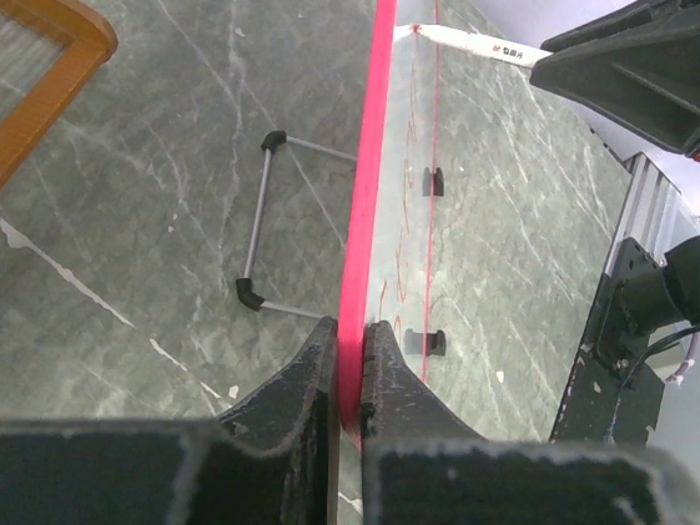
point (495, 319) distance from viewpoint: 50 cm.
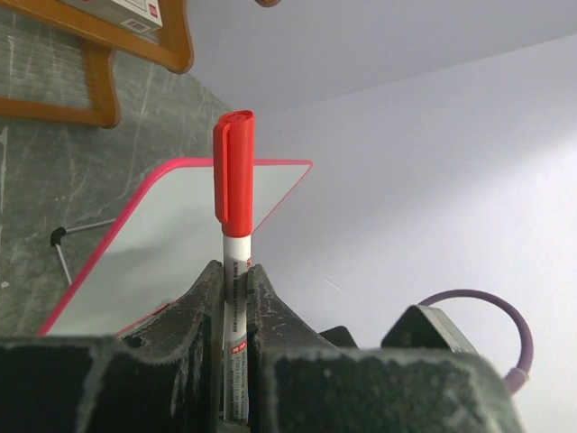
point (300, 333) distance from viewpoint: 8 cm.
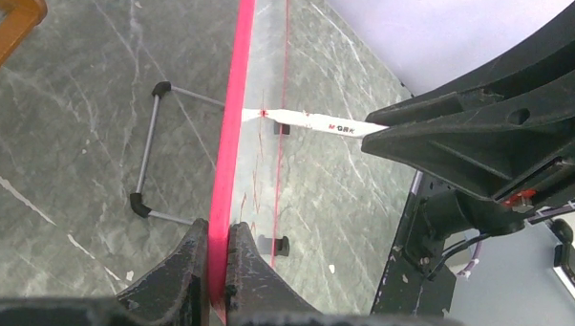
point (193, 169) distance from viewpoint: 43 cm.
